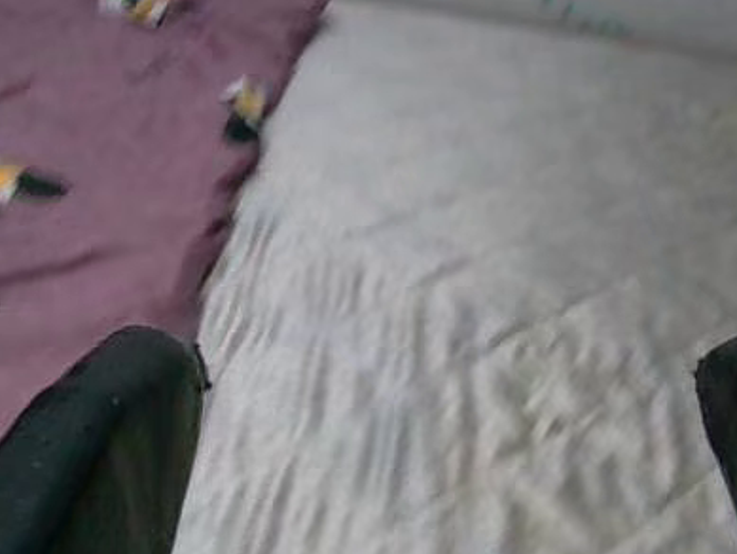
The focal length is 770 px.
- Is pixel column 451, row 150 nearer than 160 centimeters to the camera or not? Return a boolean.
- True
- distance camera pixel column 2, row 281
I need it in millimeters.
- Estimated at 617 millimeters.
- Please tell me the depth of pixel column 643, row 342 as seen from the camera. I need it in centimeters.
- 68.2 centimeters, roughly.
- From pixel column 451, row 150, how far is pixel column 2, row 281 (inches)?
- approx 20.5 inches
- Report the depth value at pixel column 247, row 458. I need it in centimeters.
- Pixel column 247, row 458 sits about 53.3 centimeters away.
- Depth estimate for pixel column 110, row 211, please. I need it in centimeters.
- 71.1 centimeters from the camera.
